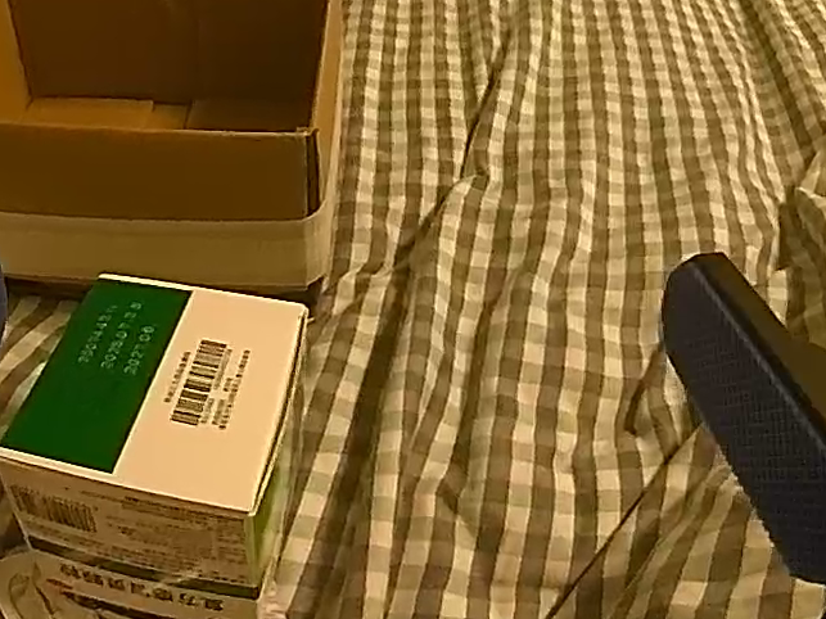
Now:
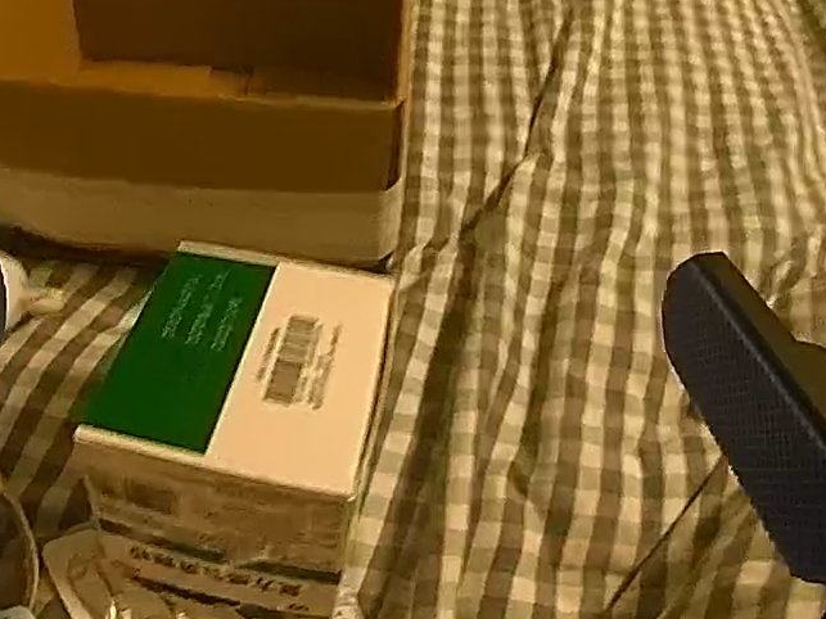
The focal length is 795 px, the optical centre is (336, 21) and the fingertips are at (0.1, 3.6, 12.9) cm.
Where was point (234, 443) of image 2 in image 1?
[142, 462]
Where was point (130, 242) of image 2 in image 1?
[61, 274]
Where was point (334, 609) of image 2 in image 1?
out of view
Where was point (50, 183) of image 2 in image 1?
out of view
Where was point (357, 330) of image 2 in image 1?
[265, 353]
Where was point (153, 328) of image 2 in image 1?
[70, 354]
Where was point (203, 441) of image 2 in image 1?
[111, 460]
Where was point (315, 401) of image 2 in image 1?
[221, 421]
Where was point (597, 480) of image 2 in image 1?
[529, 497]
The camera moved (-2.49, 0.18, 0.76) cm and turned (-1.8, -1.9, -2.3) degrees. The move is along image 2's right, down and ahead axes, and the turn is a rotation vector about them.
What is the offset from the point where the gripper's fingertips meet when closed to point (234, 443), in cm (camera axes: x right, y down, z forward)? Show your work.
In image 1: (142, 462)
Lens distortion: too large to triangulate
Estimated depth ≈ 18.6 cm
Right of the camera ≈ -2.7 cm
Down from the camera ≈ 11.1 cm
Offset = (right, down, depth) - fingertips = (-2.7, 11.1, 18.6) - (0.1, 3.6, 12.9) = (-2.8, 7.5, 5.7) cm
Between the fingers? no
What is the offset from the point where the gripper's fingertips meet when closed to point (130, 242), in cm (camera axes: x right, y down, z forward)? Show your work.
In image 1: (61, 274)
Lens distortion: too large to triangulate
Estimated depth ≈ 34.3 cm
Right of the camera ≈ -9.4 cm
Down from the camera ≈ 10.1 cm
Offset = (right, down, depth) - fingertips = (-9.4, 10.1, 34.3) - (0.1, 3.6, 12.9) = (-9.5, 6.5, 21.4) cm
Between the fingers? no
